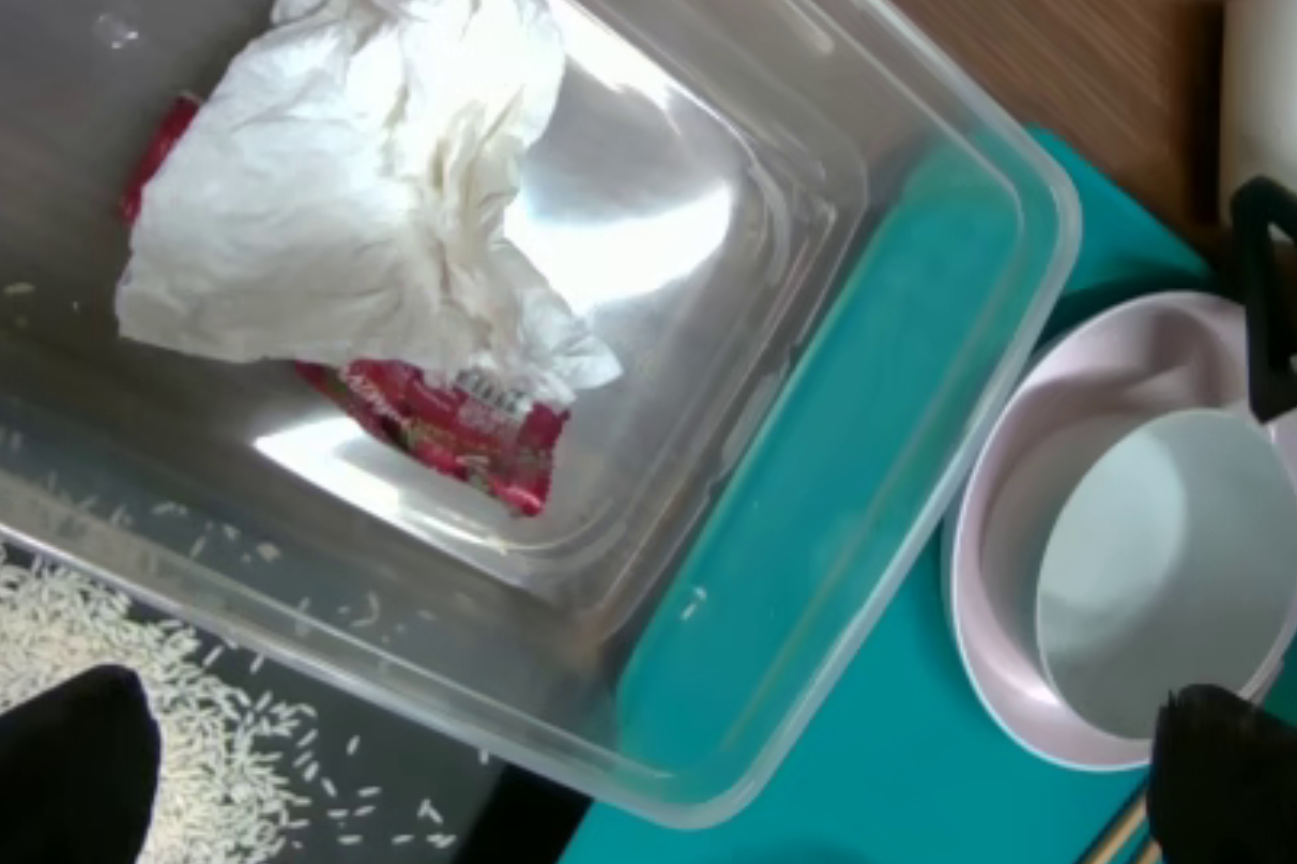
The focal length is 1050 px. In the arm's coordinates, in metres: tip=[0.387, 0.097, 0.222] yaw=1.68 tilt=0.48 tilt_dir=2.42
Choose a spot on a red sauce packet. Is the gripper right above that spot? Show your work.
Red sauce packet: at (467, 428)
Where the gripper would land: (393, 388)
Error right in the image ≈ 0.019 m
Error up in the image ≈ -0.012 m
Image right, in the arm's axes = (cos(yaw), sin(yaw)) = (cos(1.68), sin(1.68)) = (-0.109, 0.994)
Image up, in the arm's axes = (-sin(yaw), cos(yaw)) = (-0.994, -0.109)
Move = error right · image right + error up · image up = 0.019 · (-0.109, 0.994) + (-0.012) · (-0.994, -0.109) = (0.010, 0.020) m
Goal = tip + move = (0.387, 0.097) + (0.010, 0.020) = (0.397, 0.117) m
Length of the move = √(0.010² + 0.020²) = 0.022 m
Lined up (within 0.02 m)? 0.022 ≥ 0.02, so no
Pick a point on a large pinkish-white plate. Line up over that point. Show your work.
Large pinkish-white plate: at (1150, 358)
Where the gripper would land: (393, 388)
Error right in the image ≈ 0.284 m
Error up in the image ≈ -0.007 m, after correcting for the viewing angle (in raw pixels, the point is above the landing spot)
Image right, in the arm's axes = (cos(yaw), sin(yaw)) = (cos(1.68), sin(1.68)) = (-0.109, 0.994)
Image up, in the arm's axes = (-sin(yaw), cos(yaw)) = (-0.994, -0.109)
Move = error right · image right + error up · image up = 0.284 · (-0.109, 0.994) + (-0.007) · (-0.994, -0.109) = (-0.024, 0.283) m
Goal = tip + move = (0.387, 0.097) + (-0.024, 0.283) = (0.363, 0.380) m
Length of the move = √((-0.024)² + 0.283²) = 0.284 m
Lined up to begin with (within 0.02 m)? 0.284 ≥ 0.02, so no
